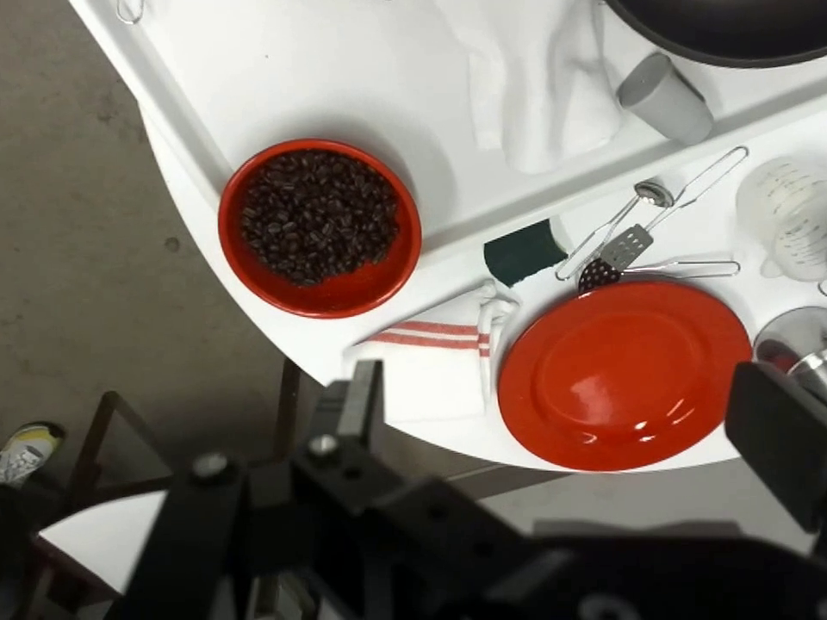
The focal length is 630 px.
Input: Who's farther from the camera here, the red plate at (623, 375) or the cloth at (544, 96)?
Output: The red plate, by depth.
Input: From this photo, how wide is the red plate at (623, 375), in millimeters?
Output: About 252 millimeters.
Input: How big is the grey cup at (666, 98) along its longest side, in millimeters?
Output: It comes to about 77 millimeters.
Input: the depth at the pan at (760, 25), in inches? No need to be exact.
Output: Roughly 18 inches from the viewpoint.
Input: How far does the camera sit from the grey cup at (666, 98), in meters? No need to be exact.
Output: I'd say 0.47 meters.
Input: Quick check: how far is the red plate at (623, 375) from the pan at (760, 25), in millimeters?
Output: I get 341 millimeters.
